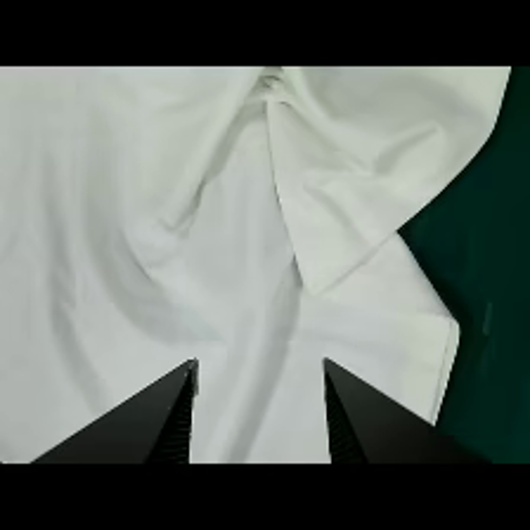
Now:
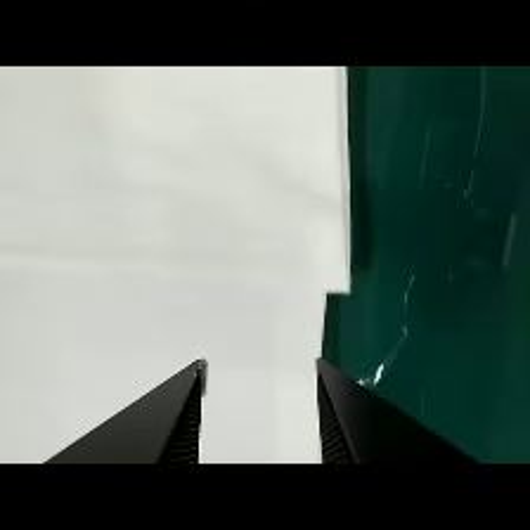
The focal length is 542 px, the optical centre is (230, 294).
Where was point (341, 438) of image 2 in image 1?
on the gripper
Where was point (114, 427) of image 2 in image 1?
on the gripper
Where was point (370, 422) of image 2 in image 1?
on the gripper
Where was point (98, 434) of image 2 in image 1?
on the gripper
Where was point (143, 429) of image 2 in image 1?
on the gripper
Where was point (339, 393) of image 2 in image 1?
on the gripper
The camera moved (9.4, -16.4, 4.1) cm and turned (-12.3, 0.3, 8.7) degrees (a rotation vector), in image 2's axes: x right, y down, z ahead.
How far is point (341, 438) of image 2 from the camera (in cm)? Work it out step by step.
Match in image 1: it moves with the camera, so can't triangulate
Depth ≈ 13.3 cm
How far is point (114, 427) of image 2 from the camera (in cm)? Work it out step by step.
Match in image 1: it moves with the camera, so can't triangulate
Depth ≈ 11.7 cm
